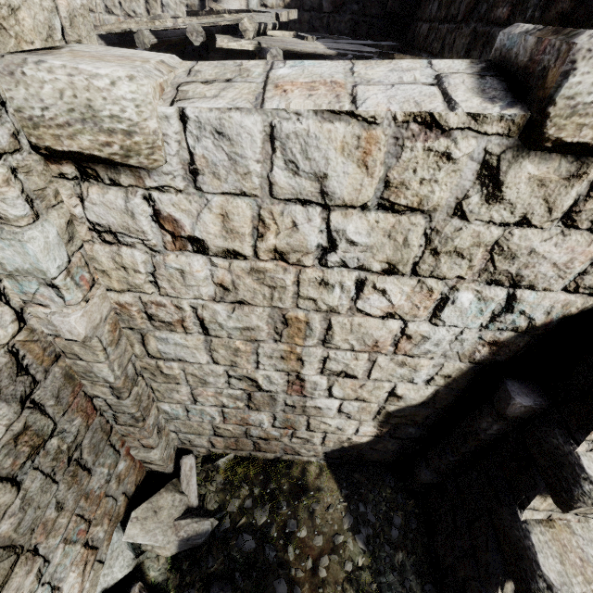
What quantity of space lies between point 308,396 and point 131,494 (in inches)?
116

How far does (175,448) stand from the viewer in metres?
4.74

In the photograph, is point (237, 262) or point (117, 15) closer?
point (237, 262)

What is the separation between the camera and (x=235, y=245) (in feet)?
6.79

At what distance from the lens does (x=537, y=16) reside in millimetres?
3170

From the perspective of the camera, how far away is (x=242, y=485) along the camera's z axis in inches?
184

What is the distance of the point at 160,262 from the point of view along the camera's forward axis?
2.21m

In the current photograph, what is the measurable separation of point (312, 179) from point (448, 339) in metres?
1.87

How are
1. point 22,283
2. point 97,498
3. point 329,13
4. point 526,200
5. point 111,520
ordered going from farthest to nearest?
point 329,13
point 111,520
point 97,498
point 22,283
point 526,200

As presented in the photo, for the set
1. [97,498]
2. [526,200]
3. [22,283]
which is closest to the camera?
[526,200]

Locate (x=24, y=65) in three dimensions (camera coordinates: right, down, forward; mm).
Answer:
(-1269, -1079, 1384)

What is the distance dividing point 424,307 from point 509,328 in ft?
2.58

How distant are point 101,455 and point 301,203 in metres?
3.49

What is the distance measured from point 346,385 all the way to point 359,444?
1626mm

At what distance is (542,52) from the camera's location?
4.64ft

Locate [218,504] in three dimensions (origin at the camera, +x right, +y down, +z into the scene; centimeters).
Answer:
(-119, 317, 452)

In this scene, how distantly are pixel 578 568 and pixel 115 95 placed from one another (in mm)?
4808

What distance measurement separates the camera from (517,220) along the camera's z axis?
72.1 inches

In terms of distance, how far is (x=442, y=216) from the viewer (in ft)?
6.03

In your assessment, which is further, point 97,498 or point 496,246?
point 97,498

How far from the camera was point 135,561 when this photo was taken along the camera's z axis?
3.70 metres

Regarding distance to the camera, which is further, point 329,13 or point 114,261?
point 329,13

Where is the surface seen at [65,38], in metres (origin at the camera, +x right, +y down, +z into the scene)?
(-1.41, -1.57, 1.80)
